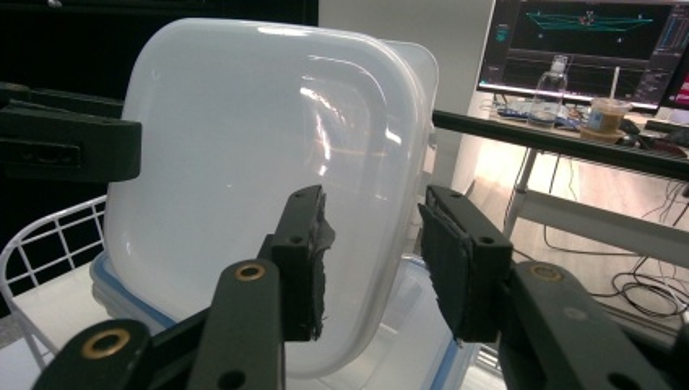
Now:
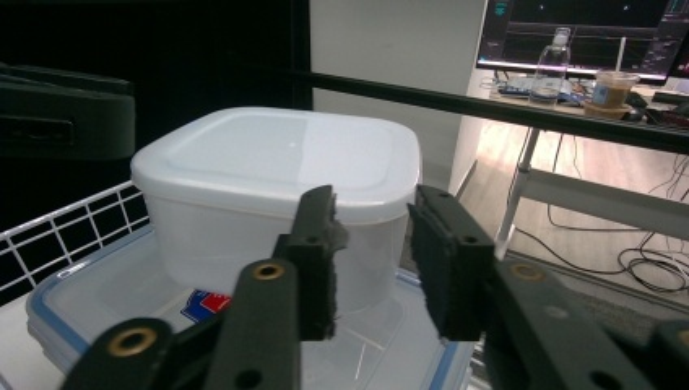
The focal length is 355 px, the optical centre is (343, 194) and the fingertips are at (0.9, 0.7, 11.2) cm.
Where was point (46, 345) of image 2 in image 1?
[106, 306]
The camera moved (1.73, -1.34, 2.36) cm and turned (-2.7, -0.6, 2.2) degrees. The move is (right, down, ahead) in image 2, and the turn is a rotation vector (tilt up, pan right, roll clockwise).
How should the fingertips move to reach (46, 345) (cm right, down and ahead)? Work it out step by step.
In image 1: (106, 306)
Lens distortion: small
With the camera's turn undone = (106, 306) rotated by (2.7, 0.6, -2.2) degrees = (119, 296)
Disparity in x = 119 - 46 = 73 px
Pixels from centre = 119 - 343 = -224 px
Depth = (focal length * move right - pixels from centre * move ahead) / disparity = (355 * 1.73 - (-224) * 2.36) / 73 = (614.15 - (-528.64)) / 73 = 1142.79 / 73 = 15.7 cm
Right of the camera: about -13.3 cm
Down from the camera: about 6.7 cm
From the fingertips = (right, down, depth) - fingertips = (-13.3, 6.7, 15.7) - (0.9, 0.7, 11.2) = (-14.2, 6.0, 4.5) cm
Between the fingers? no
